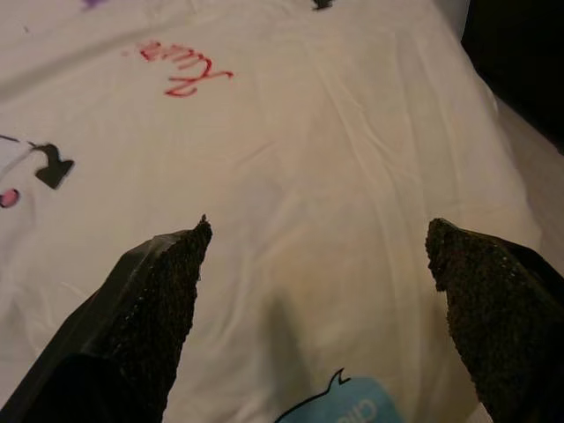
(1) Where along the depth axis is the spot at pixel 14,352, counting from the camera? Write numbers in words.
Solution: six inches
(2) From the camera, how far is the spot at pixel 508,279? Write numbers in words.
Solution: three inches
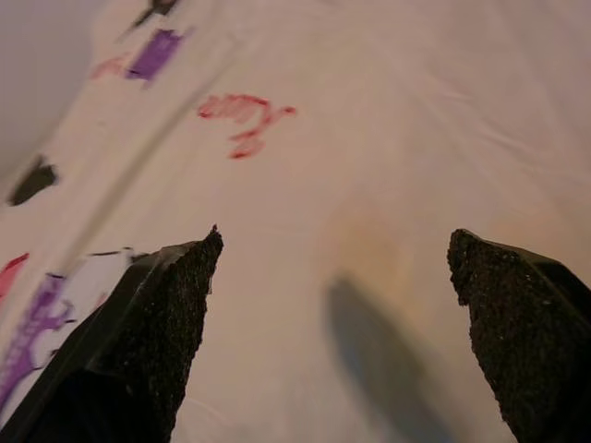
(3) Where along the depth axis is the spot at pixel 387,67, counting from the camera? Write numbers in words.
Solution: eight inches
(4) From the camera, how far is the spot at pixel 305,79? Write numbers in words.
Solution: nine inches
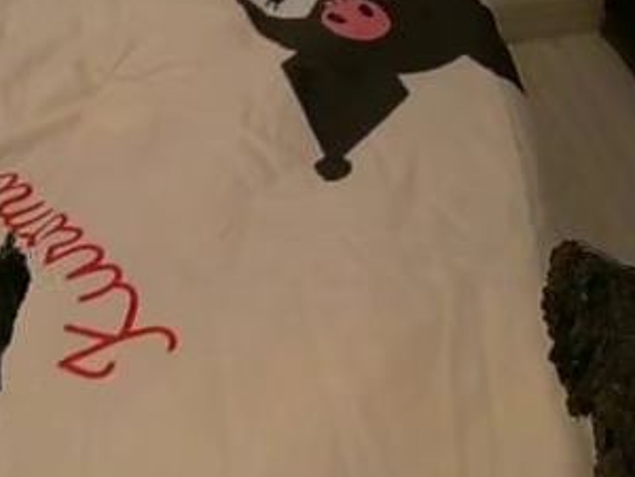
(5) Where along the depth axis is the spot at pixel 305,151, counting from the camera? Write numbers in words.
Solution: sixteen inches
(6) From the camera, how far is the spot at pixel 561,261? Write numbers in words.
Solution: five inches
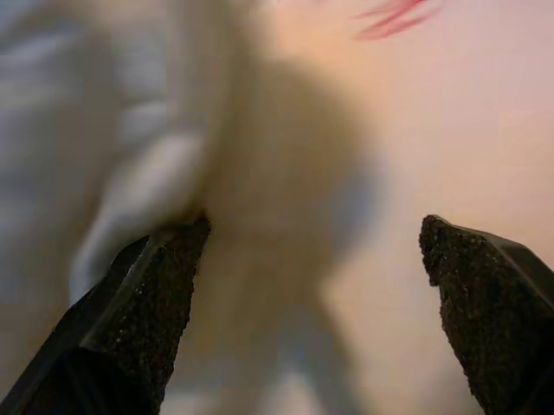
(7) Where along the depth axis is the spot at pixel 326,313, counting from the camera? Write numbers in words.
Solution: four inches
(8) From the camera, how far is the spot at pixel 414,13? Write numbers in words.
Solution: six inches
